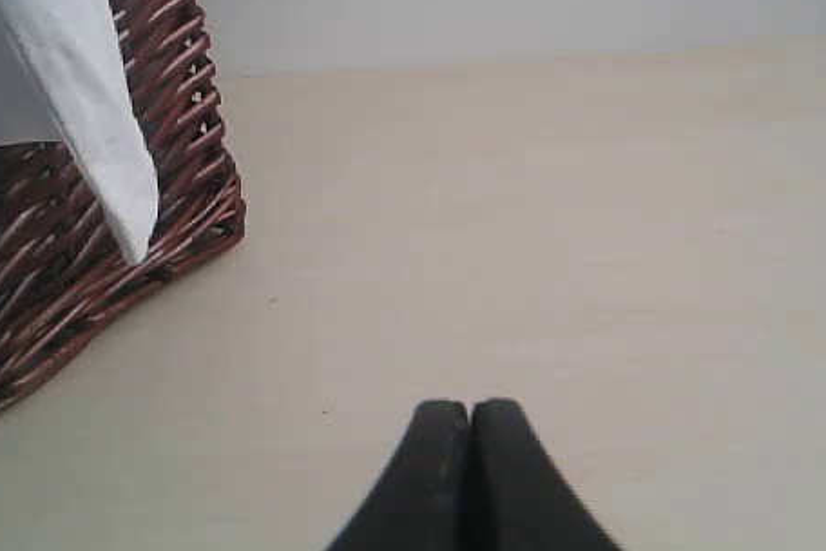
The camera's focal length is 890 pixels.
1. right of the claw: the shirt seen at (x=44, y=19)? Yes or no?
No.
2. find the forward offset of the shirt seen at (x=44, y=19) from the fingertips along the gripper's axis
Around 6.3 in forward.
